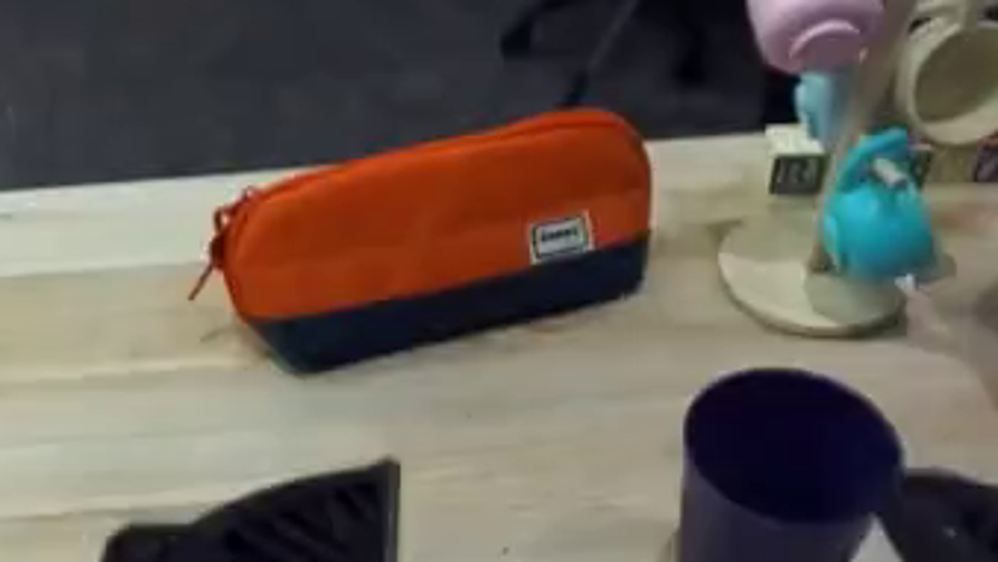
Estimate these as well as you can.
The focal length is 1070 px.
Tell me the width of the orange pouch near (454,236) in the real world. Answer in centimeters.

10.3 cm.

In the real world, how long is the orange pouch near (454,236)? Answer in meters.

0.229 m.

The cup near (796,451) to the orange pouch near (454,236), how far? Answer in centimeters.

20.5 cm.

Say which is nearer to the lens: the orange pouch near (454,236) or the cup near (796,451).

The cup.

